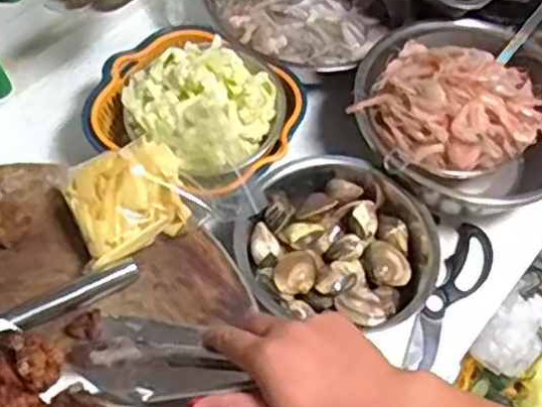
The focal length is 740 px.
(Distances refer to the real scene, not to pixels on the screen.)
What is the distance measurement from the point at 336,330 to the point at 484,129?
0.311 m

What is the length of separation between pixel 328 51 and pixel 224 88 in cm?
20.0

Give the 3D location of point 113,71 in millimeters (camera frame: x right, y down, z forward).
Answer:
(-175, -147, 818)

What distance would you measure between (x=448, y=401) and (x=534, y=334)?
447 millimetres

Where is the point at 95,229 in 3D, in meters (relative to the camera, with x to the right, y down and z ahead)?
(-0.159, 0.023, 0.672)

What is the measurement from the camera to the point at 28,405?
0.594 meters

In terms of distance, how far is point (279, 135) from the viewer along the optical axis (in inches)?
30.91

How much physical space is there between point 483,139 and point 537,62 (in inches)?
7.52

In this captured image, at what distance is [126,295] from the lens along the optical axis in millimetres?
691

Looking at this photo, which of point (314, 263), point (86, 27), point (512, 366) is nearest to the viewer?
point (314, 263)

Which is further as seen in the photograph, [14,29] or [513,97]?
[14,29]

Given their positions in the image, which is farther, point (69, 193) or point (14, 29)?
point (14, 29)

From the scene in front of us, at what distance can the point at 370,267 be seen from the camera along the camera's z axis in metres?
0.763

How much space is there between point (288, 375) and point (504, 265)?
1.789ft

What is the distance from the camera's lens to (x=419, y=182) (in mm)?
754

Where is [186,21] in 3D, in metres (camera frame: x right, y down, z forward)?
(-0.104, -0.224, 0.907)

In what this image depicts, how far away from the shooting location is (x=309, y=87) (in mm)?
911

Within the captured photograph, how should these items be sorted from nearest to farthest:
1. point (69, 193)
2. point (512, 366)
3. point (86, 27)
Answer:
point (69, 193), point (512, 366), point (86, 27)

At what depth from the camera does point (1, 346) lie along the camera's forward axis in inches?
23.77

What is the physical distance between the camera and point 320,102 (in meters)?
0.902

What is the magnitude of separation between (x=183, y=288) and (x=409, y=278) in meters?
0.230

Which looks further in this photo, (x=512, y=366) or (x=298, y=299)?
(x=512, y=366)

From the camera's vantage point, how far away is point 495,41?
871 millimetres
